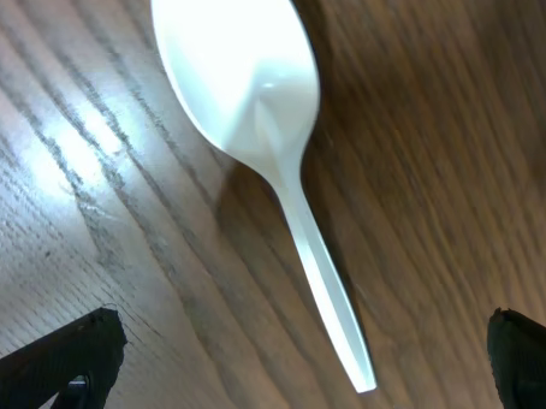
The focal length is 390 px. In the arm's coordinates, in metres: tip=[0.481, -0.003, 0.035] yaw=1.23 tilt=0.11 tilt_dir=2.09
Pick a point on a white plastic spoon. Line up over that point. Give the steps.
White plastic spoon: pixel (235, 49)
Where the gripper would land: (289, 244)
Error right in the image ≈ -0.014 m
Error up in the image ≈ 0.064 m
Image right, in the arm's axes = (cos(yaw), sin(yaw)) = (cos(1.23), sin(1.23)) = (0.334, 0.942)
Image up, in the arm's axes = (-sin(yaw), cos(yaw)) = (-0.942, 0.334)
Move = error right × image right + error up × image up = -0.014 × (0.334, 0.942) + 0.064 × (-0.942, 0.334) = (-0.065, 0.008) m
Target = tip + move = (0.481, -0.003) + (-0.065, 0.008) = (0.416, 0.005) m
Distance to move = √((-0.065)² + 0.008²) = 0.065 m
Lined up to begin with (within 0.02 m)? 0.065 ≥ 0.02, so no
